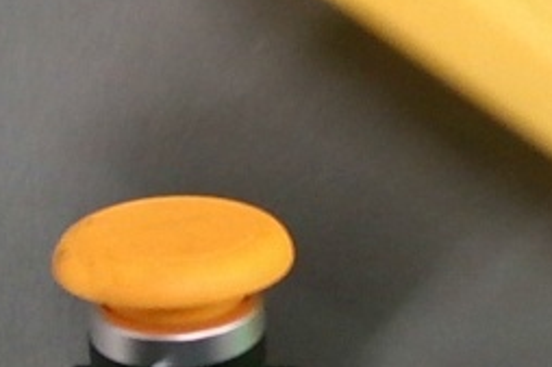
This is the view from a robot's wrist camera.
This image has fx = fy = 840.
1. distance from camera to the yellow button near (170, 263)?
13.3 centimeters
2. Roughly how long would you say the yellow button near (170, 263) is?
3.9 centimeters
